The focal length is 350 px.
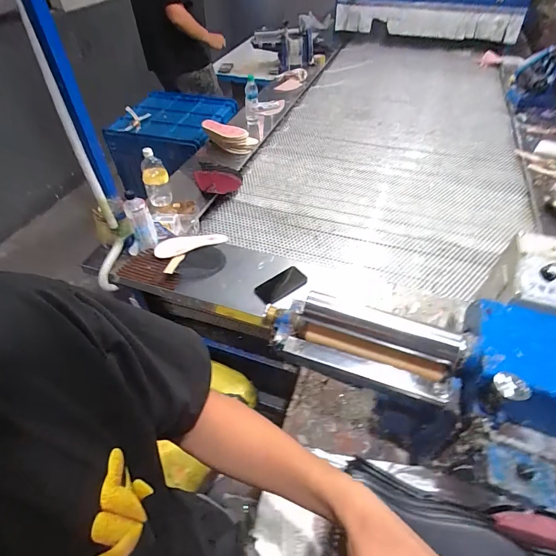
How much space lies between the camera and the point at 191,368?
0.377m

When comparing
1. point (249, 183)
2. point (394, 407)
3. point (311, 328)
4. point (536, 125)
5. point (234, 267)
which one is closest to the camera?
point (311, 328)

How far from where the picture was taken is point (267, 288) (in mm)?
1044

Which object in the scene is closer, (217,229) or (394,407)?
(394,407)

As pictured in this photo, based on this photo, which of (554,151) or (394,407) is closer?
(394,407)

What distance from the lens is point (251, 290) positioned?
1050 millimetres

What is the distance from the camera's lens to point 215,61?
2.073 meters

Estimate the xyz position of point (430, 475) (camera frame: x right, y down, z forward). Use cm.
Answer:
(28.7, 37.0, 65.0)

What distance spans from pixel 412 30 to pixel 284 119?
1.235m

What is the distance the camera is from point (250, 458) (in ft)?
1.170

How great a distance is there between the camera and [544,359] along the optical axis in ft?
1.637

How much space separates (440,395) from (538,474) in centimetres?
14.9

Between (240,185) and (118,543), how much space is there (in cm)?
134.1

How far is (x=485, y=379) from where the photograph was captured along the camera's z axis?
479 millimetres

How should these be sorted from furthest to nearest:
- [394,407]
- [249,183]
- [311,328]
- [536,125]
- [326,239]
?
[536,125], [249,183], [326,239], [394,407], [311,328]

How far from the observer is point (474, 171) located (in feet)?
4.911

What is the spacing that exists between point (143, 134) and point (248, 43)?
89.0 cm

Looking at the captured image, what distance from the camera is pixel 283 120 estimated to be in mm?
1829

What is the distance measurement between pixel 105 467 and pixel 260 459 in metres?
0.164

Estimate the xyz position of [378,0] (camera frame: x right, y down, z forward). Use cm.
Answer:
(60.0, -165.2, 206.0)

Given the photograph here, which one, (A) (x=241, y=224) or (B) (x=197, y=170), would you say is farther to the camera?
(B) (x=197, y=170)

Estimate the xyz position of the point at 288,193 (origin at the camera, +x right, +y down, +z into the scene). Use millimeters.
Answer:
(44, -359, 1462)

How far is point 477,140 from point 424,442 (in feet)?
5.364
